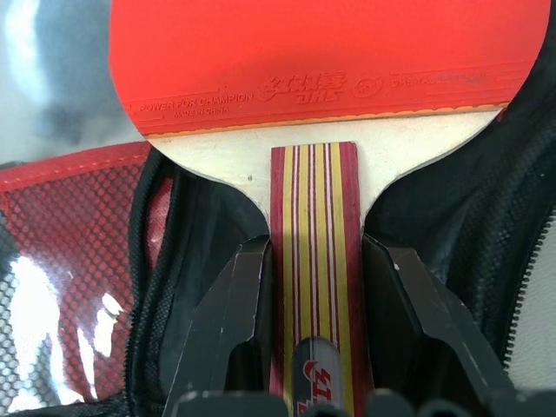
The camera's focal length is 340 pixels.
Determine the distance from the spot at pixel (539, 131) to the striped wooden handle at (311, 261). Report lengths in metres.
0.08

Compute the depth of the spot at pixel (363, 136) in camera coordinates. Report lengths in metres.
0.10

Checking: how far is the striped wooden handle at (311, 261) from my camera right now (metres)?
0.08

Depth to the spot at pixel (499, 40), please. Report lengths in metres.
0.09

I'd like the distance from the camera to the spot at pixel (544, 224). Report lengths in metres.
0.09

